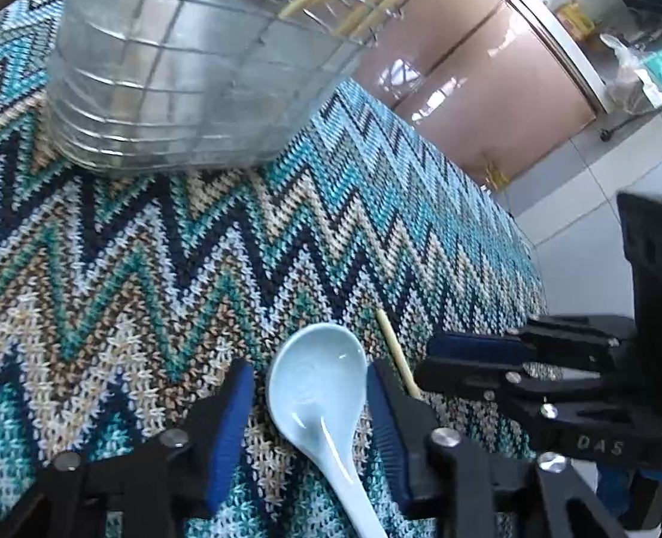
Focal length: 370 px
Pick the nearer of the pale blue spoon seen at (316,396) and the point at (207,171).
pale blue spoon seen at (316,396)

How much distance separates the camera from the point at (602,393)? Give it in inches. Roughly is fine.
5

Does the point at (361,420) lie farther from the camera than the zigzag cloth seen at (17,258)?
Yes.

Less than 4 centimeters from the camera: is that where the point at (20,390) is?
No.

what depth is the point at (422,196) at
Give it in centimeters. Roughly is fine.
31

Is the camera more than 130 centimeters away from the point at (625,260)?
No.

